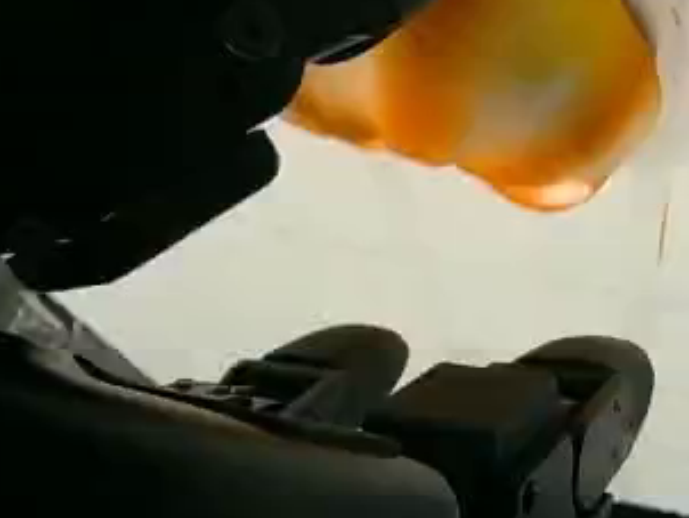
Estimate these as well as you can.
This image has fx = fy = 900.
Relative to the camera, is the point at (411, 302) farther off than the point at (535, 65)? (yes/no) Yes
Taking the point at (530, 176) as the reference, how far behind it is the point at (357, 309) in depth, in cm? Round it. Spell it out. Twenty-three centimetres
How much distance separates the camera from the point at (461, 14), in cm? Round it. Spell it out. Eighteen centimetres
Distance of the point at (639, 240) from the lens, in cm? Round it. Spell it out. Thirty centimetres
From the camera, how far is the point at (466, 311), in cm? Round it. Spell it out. Forty centimetres
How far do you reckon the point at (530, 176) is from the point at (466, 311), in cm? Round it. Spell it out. Twenty centimetres
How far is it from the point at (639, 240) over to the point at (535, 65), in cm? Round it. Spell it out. Thirteen centimetres
